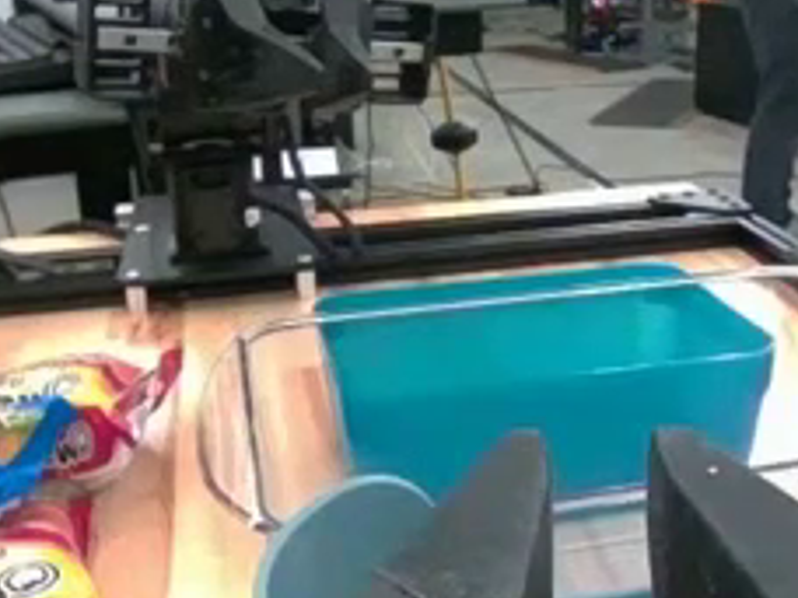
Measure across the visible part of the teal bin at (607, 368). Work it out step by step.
Real span ≈ 18.3 cm
Edges: (339, 406), (771, 364)
Span in pixels = sqrt((771 - 339)^2 + (406 - 364)^2) = 434 px
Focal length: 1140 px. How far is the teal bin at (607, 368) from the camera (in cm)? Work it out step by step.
Distance = focal length * real span / span in pixels = 1140 * 18.3 / 434 = 48.1 cm
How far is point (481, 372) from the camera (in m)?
0.481
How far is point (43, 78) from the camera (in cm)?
117.2
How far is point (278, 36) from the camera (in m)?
0.535
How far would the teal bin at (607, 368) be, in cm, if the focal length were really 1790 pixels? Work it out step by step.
Distance = focal length * real span / span in pixels = 1790 * 18.3 / 434 = 75.5 cm
